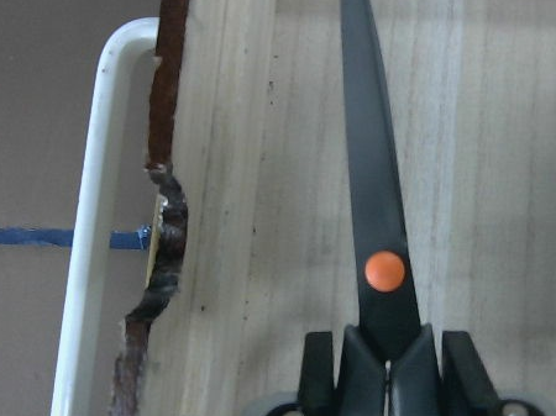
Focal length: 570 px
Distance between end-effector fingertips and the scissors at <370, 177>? 0.055 metres
